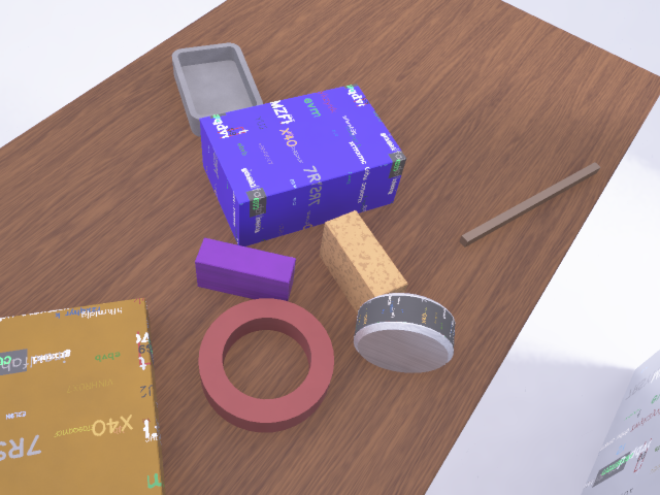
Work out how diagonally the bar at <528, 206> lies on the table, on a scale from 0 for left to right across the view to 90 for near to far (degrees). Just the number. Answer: 35
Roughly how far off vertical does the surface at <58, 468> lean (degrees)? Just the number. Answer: 90
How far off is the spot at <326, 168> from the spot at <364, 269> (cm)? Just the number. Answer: 11.0
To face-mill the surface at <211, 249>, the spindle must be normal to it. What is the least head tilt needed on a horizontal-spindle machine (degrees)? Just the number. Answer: 90
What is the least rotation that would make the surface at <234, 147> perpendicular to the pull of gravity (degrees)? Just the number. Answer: 0
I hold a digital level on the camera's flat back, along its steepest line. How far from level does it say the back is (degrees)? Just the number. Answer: 36
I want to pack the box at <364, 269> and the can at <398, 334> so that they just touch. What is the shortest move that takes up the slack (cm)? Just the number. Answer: 0.4
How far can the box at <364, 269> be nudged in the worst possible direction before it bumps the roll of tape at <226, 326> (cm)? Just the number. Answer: 4.3
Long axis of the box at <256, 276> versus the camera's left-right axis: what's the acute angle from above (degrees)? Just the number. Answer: 11
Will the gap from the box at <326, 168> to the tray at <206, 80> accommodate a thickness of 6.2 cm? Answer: no
